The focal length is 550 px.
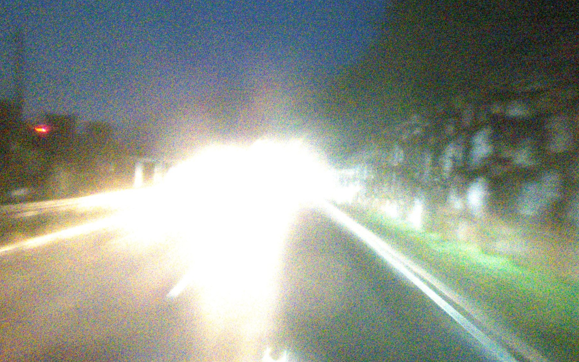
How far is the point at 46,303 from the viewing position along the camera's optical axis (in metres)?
5.22

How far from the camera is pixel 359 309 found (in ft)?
20.6

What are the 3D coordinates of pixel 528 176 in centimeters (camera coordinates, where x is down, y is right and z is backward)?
(-6, 355, -803)

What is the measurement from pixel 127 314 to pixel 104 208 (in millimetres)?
13690

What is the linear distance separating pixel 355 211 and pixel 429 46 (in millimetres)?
9112

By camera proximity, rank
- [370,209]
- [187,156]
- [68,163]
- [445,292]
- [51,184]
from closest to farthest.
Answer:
[445,292] < [51,184] < [68,163] < [370,209] < [187,156]

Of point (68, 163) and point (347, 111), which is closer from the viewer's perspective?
point (68, 163)

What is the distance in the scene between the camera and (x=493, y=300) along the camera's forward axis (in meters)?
6.14

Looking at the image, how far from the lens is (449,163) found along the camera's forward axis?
39.2 ft

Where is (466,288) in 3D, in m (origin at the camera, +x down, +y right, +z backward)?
(1.30, 2.25, -6.90)

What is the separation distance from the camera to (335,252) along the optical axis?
10.7 metres

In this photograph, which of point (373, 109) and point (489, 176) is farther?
point (373, 109)

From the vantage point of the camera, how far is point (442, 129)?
13.0 metres

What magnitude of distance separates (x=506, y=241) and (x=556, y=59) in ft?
8.60

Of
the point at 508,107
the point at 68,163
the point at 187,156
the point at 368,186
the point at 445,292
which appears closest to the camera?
the point at 445,292

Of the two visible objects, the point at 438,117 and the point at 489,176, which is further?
the point at 438,117

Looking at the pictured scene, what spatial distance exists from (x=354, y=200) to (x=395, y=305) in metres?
20.6

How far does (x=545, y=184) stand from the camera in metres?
7.36

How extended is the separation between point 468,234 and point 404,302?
3687 millimetres

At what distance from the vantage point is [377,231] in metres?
13.9

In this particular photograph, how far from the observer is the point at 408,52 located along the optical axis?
28.7m

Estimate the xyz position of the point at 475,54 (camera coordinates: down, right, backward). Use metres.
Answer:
(-4.86, 7.52, -21.89)

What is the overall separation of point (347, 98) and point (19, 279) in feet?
153
